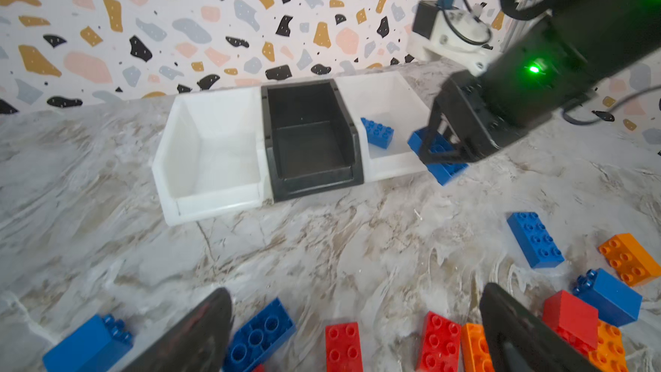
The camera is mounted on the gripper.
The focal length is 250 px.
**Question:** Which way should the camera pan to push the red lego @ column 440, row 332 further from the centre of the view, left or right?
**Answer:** left

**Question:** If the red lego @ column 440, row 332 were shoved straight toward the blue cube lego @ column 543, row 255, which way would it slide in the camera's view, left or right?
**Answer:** right

